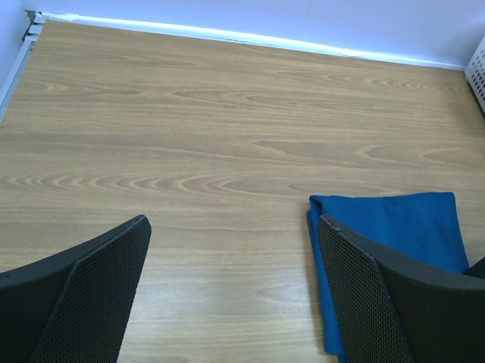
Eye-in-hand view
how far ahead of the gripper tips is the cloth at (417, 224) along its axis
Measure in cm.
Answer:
15.0
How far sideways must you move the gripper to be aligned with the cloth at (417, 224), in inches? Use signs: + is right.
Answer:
+10.2
